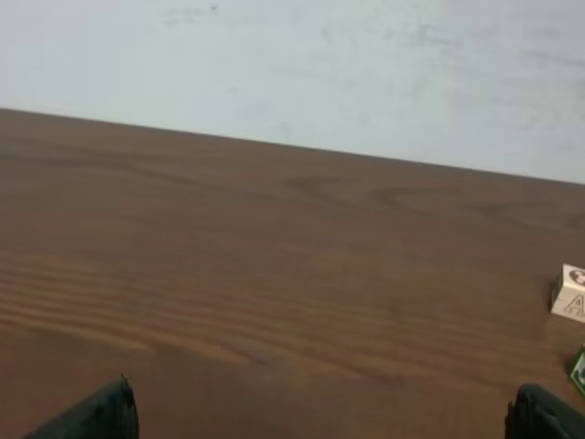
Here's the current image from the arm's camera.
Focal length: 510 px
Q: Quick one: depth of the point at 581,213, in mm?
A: approximately 534 mm
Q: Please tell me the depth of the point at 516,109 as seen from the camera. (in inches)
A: approximately 22.2 in
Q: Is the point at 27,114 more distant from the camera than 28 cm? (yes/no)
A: yes
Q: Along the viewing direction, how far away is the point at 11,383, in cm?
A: approximately 29.6 cm
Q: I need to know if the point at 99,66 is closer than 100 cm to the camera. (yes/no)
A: yes
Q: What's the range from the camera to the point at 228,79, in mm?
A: approximately 590 mm
